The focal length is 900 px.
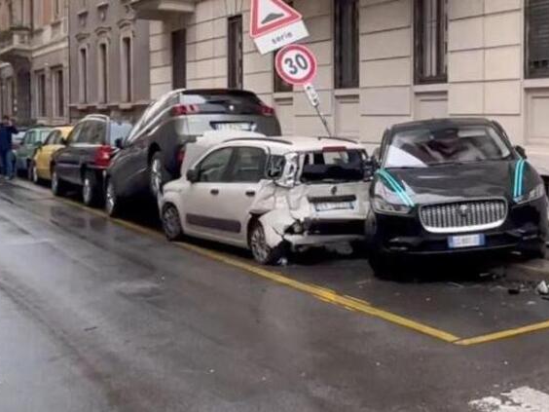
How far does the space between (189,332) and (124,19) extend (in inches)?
969

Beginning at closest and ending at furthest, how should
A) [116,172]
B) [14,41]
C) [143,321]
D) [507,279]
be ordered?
[143,321] < [507,279] < [116,172] < [14,41]

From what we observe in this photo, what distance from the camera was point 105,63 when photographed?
33333 millimetres

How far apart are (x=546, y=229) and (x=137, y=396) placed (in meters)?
5.29

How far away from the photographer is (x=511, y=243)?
8.95m

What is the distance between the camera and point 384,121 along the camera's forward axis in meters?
16.3

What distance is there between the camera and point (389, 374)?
237 inches

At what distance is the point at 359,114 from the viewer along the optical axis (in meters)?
17.0

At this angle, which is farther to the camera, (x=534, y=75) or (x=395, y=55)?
(x=395, y=55)

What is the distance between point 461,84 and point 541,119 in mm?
1755

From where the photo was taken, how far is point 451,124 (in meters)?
10.6

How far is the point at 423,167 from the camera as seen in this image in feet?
32.5

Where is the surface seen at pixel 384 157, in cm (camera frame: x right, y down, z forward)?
(126, -56, 1025)

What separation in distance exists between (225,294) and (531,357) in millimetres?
3460

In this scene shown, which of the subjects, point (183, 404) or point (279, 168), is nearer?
point (183, 404)

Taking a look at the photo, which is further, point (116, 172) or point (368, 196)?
point (116, 172)

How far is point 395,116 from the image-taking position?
1587 cm

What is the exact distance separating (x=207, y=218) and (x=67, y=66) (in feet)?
91.7

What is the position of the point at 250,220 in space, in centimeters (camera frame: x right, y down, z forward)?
(-29, 18, 1077)

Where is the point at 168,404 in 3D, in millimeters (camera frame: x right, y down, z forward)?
(-644, 1210, 5467)

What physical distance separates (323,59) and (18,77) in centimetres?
3291

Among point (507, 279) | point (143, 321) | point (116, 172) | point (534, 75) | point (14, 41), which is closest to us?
point (143, 321)

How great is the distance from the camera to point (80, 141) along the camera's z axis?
60.5 feet
